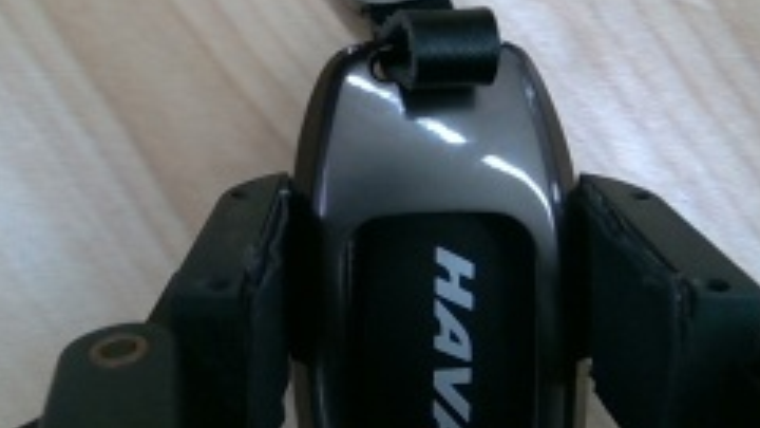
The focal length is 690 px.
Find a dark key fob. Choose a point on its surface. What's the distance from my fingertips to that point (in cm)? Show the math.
Where the fingertips would meet: at (430, 229), depth ≈ 11.2 cm
Dark key fob: at (435, 340), depth ≈ 8.4 cm
Forward = object depth − fingertip depth = 8.4 − 11.2 = -2.8 cm
Right of the fingertips ≈ -0.2 cm
Down from the fingertips ≈ 1.2 cm
Total distance = √(forward² + right² + down²) = √((-2.8)² + (-0.2)² + 1.2²) = 3.1 cm
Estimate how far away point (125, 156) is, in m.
0.113
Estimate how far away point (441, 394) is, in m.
0.084
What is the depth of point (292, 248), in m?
0.085
